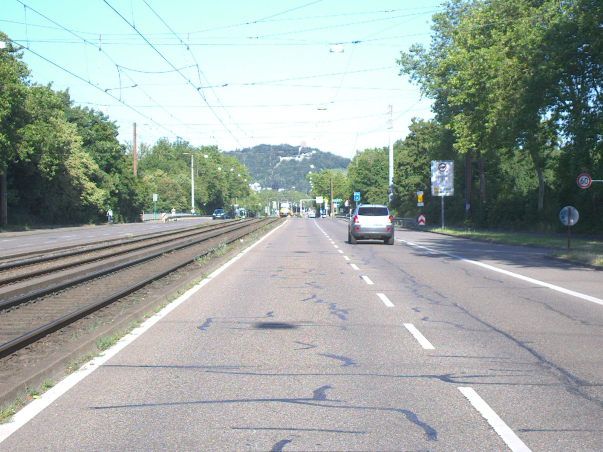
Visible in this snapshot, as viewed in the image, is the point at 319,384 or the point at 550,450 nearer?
the point at 550,450

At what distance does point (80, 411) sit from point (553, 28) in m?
55.2

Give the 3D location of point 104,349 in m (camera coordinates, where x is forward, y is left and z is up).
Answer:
(13.09, 2.00, -1.24)

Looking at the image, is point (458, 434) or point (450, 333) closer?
point (458, 434)

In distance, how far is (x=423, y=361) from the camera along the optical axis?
12.9m

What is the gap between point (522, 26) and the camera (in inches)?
2865

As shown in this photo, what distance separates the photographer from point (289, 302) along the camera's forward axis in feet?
66.3

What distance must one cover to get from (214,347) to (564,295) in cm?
1024

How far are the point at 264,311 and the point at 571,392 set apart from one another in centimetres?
822

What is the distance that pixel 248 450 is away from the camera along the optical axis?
26.7ft

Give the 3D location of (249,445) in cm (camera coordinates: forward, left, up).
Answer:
(827, 33, -140)

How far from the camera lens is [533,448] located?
27.1 feet

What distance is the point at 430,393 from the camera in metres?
10.6

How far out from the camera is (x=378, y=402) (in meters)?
10.2

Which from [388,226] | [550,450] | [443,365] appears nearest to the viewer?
[550,450]

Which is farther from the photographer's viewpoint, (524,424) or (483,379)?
(483,379)

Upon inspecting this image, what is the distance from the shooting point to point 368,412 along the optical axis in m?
9.78

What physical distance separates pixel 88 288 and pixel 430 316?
9.71 meters

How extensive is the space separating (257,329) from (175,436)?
7306 millimetres

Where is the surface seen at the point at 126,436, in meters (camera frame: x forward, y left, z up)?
(8.58, 1.16, -1.39)

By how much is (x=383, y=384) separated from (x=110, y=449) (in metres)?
3.66

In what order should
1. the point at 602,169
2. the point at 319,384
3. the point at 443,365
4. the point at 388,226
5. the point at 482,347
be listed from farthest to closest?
1. the point at 602,169
2. the point at 388,226
3. the point at 482,347
4. the point at 443,365
5. the point at 319,384

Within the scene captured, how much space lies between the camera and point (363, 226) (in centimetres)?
5619
